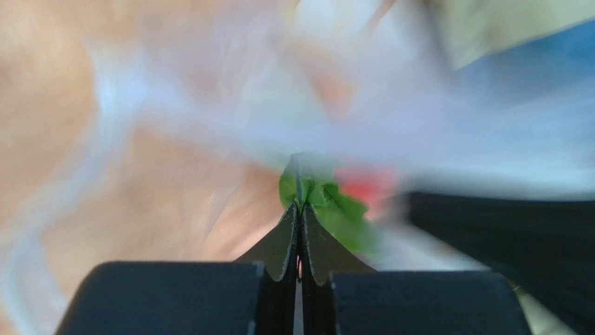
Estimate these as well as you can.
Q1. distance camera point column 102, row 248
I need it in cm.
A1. 21.0 centimetres

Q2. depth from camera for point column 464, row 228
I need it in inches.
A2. 2.5 inches

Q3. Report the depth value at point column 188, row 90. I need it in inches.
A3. 9.0 inches

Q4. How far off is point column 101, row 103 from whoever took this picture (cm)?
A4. 20.3 centimetres

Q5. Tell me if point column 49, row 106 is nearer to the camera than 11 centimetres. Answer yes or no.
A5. no

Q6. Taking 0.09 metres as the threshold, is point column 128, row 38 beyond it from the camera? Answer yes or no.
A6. yes

